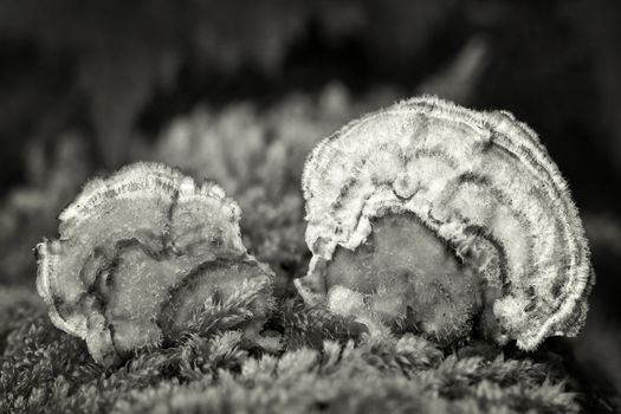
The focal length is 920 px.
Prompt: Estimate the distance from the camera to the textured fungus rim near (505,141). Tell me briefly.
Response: Its depth is about 0.119 m.

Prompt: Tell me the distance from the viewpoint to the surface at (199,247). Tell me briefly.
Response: The camera is 0.123 m from the surface at (199,247).

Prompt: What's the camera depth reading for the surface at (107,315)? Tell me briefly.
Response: Approximately 0.121 m.

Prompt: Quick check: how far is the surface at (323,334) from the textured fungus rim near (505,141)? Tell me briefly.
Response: My estimate is 0.036 m.

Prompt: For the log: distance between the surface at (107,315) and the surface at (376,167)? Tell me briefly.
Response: roughly 0.041 m

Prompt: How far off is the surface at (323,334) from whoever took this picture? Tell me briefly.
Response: Estimated at 0.125 m.

